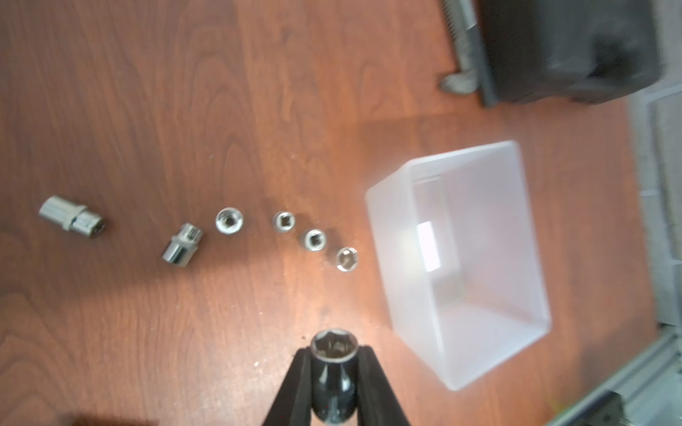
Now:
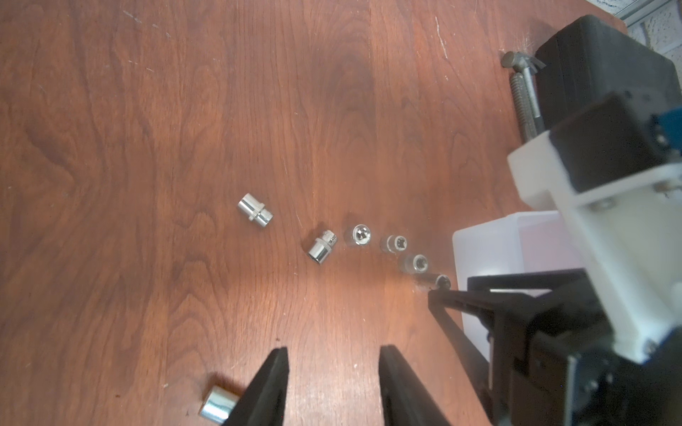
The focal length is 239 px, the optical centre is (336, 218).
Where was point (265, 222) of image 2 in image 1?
[88, 228]
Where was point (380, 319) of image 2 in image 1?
[282, 308]
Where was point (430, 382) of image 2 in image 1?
hidden
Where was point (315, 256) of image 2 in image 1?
[169, 259]
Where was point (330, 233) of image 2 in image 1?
[188, 227]
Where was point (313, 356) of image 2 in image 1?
[199, 366]
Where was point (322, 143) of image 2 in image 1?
[169, 110]
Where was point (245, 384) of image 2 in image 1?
[114, 415]
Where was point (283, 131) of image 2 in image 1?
[105, 102]
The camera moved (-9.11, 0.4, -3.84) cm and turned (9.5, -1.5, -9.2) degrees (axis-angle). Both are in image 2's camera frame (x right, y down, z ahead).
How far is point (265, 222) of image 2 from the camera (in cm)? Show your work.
Same point in image 1: (88, 228)
Lens distortion: small
Without the rotation = (88, 228) rotated by (-9.5, 1.5, 9.2) degrees = (97, 228)
Shift in x = 97 - 265 = -168 px
Pixels from centre = 97 - 336 = -239 px
Depth = (focal length * move right - pixels from centre * move ahead) / shift = (239 * (-9.11) - (-239) * (-3.84)) / (-168) = (-2177.29 - 917.76) / (-168) = -3095.05 / (-168) = 18.4 cm
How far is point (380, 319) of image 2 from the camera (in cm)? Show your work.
Same point in image 1: (282, 308)
Lens distortion: small
Without the rotation = (282, 308) rotated by (-9.5, 1.5, 9.2) degrees = (267, 345)
Shift in x = 267 - 380 = -113 px
Pixels from centre = 267 - 336 = -69 px
Depth = (focal length * move right - pixels from centre * move ahead) / shift = (239 * (-9.11) - (-69) * (-3.84)) / (-113) = (-2177.29 - 264.96) / (-113) = -2442.25 / (-113) = 21.6 cm
